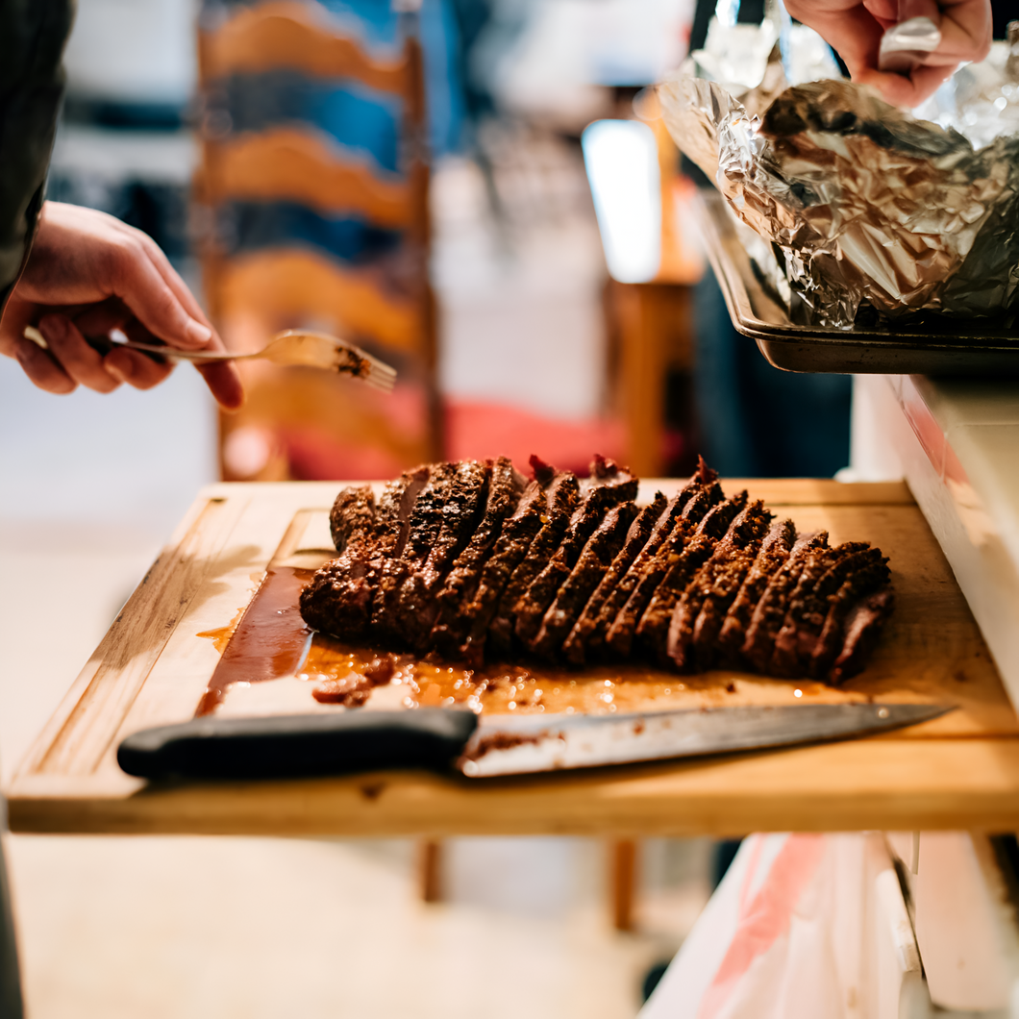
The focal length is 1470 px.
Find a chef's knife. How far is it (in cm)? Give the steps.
Pixel: (490, 741)
Edges: (117, 753), (949, 710)
Size in the image = √((949 - 117)² + (753 - 710)²) = 833 px
Actual size ≈ 31.0 cm
Depth = focal length × actual size / size in the image = 1470 × 31.0 / 833 = 54.7 cm
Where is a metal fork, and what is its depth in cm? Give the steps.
Pixel: (278, 356)
Edges: (24, 335), (394, 368)
Size in the image = √((394 - 24)² + (368 - 335)²) = 371 px
Actual size ≈ 18.4 cm
Depth = focal length × actual size / size in the image = 1470 × 18.4 / 371 = 72.9 cm
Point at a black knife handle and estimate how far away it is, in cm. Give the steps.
Pixel: (301, 745)
Edges: (117, 754), (472, 733)
Size in the image = √((472 - 117)² + (754 - 733)²) = 356 px
Actual size ≈ 13.1 cm
Depth = focal length × actual size / size in the image = 1470 × 13.1 / 356 = 54.1 cm
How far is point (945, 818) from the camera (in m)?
0.539
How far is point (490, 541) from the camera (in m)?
0.652
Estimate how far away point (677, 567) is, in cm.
63.1
